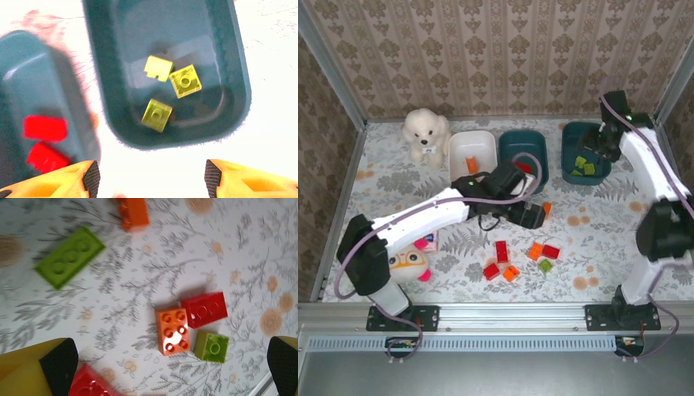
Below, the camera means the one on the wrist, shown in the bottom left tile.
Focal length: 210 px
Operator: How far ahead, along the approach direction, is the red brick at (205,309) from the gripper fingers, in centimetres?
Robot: 13.1 centimetres
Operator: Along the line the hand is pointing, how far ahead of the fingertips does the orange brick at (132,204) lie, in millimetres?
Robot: 148 millimetres
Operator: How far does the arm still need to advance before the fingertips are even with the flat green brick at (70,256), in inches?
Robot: 4.8 inches
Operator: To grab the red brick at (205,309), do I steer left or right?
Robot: Right
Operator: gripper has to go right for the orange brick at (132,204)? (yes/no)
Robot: No
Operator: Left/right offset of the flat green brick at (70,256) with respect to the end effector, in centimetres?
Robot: Left: 9.8 centimetres
